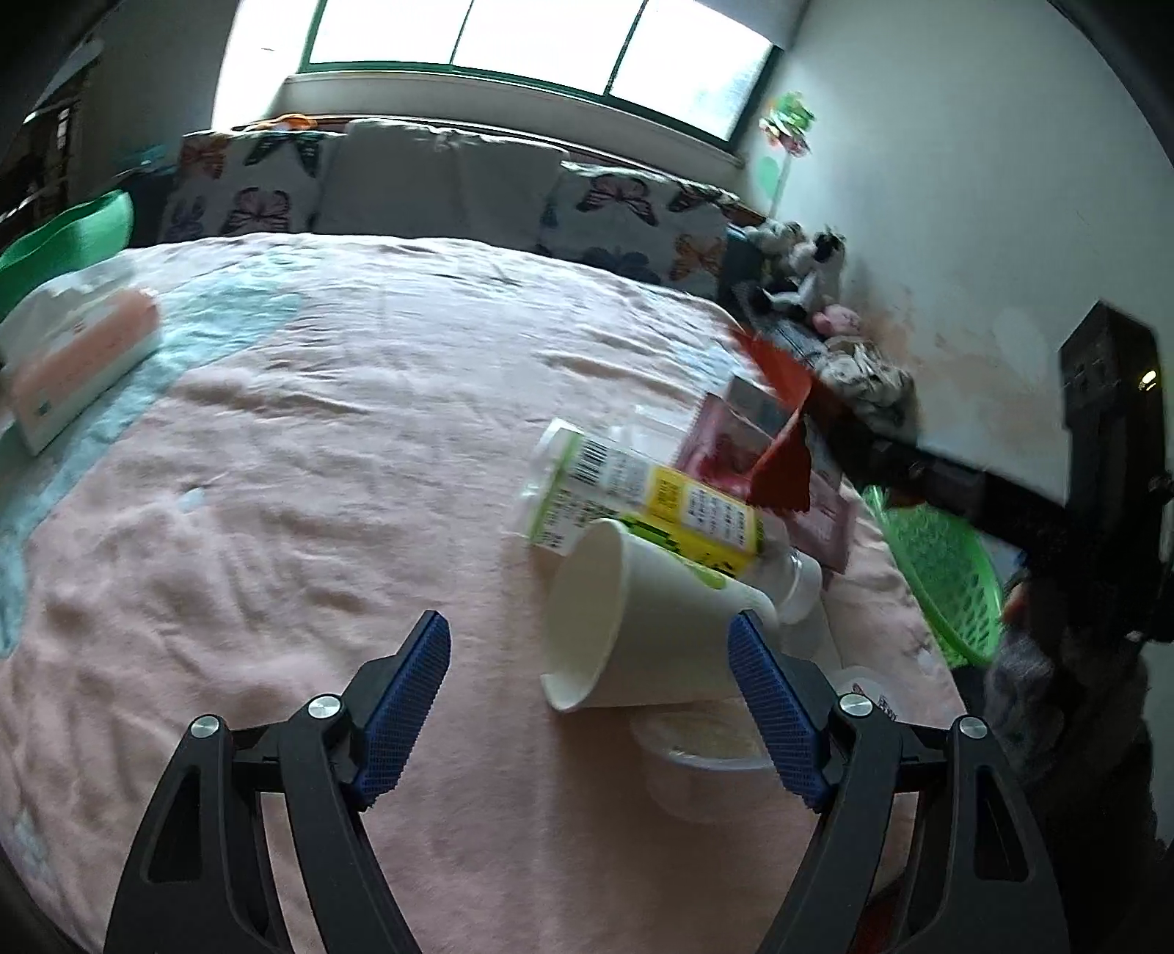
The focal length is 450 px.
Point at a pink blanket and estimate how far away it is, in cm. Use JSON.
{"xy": [320, 485], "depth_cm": 20.7}
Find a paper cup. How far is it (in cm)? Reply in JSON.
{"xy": [637, 621], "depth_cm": 13.8}
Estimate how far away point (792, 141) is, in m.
1.027
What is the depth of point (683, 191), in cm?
102.4
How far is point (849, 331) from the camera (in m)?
1.073
